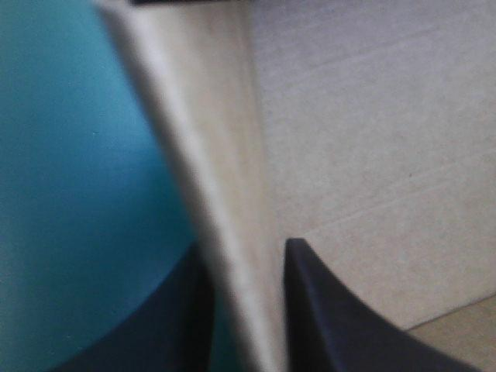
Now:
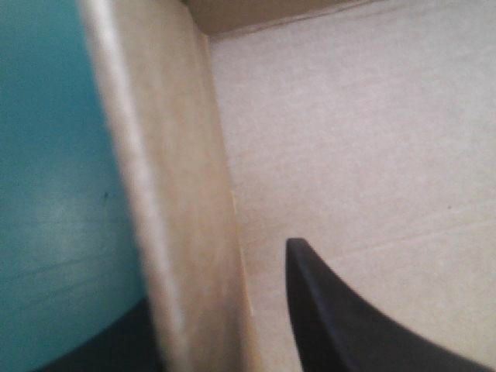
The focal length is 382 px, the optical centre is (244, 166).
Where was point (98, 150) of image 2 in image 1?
[90, 103]
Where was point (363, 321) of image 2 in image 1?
on the gripper
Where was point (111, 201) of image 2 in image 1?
[94, 135]
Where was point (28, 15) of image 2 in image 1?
[58, 23]
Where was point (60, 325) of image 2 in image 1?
[47, 216]
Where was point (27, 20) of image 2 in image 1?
[57, 26]
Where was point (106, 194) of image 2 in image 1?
[91, 131]
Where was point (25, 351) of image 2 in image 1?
[18, 234]
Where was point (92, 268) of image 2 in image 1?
[76, 177]
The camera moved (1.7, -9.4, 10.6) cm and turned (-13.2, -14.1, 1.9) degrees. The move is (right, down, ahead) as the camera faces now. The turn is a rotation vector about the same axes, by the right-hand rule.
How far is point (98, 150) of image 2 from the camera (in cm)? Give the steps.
Same point in image 1: (90, 103)
Lens distortion: small
With the camera's turn undone = (90, 103) rotated by (13.2, 14.1, -1.9) degrees = (182, 18)
Shift in y = 18 − 150 = -132 px
Pixels from centre = 18 − 166 = -148 px
Depth = (focal length × move down − pixels from centre × move ahead) / shift = (382 × (-9.4) − (-148) × 10.6) / (-132) = (-3590.8 − (-1568.8)) / (-132) = -2022 / (-132) = 15.3 cm
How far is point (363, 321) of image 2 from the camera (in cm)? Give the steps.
Same point in image 1: it moves with the camera, so can't triangulate
Estimated depth ≈ 7.3 cm
